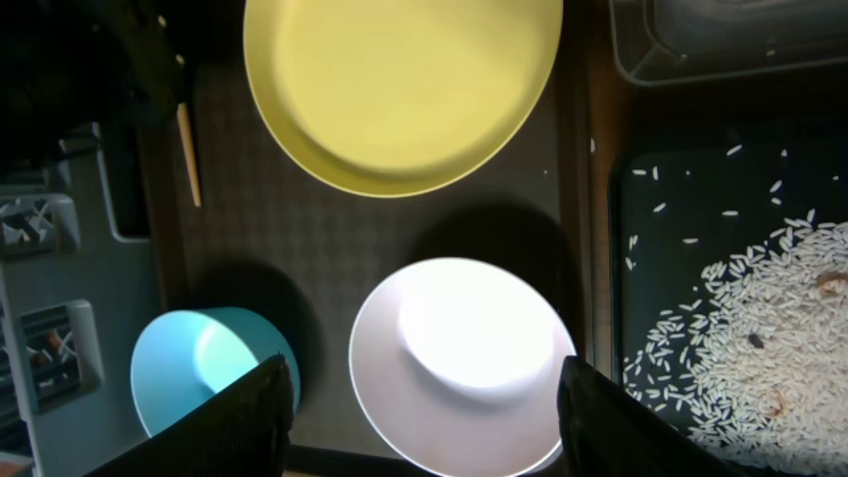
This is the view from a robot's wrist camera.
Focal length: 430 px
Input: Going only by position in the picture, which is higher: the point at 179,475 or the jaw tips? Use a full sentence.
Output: In the picture, the jaw tips appear higher than the point at 179,475.
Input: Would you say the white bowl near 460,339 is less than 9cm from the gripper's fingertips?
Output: no
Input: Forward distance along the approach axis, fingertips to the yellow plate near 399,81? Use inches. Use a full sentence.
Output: For the fingertips to be even with the yellow plate near 399,81, the arm must advance 7.7in.
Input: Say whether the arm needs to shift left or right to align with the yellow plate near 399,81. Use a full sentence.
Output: To bring the tool in line with the yellow plate near 399,81, nudge it left.
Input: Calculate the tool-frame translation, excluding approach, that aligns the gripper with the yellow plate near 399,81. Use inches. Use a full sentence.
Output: The alignment correction needed for the yellow plate near 399,81 in gripper coordinates is 0.5in to the left and 1.9in up.
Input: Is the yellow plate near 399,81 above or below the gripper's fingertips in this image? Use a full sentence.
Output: The yellow plate near 399,81 appears above the gripper's fingertips in the image.
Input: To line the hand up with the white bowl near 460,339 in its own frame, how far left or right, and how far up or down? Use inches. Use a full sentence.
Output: The alignment correction needed for the white bowl near 460,339 in the end effector's frame is 0.9in to the right and 3.7in down.
